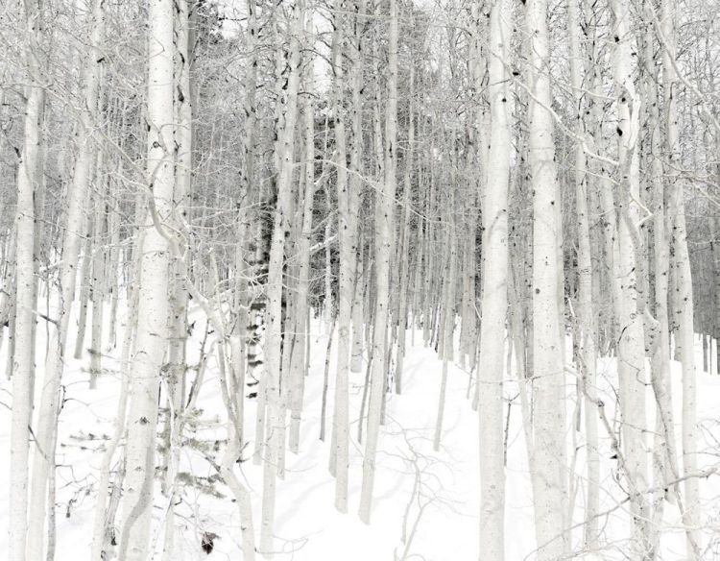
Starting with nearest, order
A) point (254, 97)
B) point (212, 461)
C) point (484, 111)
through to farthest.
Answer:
point (212, 461), point (484, 111), point (254, 97)

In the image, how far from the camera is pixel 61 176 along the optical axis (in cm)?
1424

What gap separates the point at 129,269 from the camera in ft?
40.8

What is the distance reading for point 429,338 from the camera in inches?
895

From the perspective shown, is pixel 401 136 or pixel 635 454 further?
pixel 401 136

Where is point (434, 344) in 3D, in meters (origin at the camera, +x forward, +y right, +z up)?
(22.66, 3.13, -2.69)

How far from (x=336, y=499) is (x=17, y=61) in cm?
765

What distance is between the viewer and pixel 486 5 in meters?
5.64

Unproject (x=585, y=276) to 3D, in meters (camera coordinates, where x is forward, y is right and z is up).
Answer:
(8.66, 3.62, 0.07)

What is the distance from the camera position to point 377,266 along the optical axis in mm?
9055

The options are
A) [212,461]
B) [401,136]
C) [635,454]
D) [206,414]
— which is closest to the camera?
[212,461]

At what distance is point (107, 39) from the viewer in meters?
5.97

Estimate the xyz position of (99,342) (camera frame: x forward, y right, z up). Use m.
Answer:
(14.38, -6.97, -1.66)

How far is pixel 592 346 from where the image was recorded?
346 inches

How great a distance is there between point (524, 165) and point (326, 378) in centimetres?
638

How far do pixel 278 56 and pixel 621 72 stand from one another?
7640 mm

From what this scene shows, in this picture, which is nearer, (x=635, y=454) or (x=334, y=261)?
(x=635, y=454)

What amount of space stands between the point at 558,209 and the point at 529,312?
35.9ft

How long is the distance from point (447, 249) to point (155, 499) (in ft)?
33.3

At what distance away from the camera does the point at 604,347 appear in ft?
64.5

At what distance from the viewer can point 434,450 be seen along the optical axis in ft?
41.1

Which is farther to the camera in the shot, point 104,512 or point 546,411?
point 104,512

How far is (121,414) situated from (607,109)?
8608 millimetres
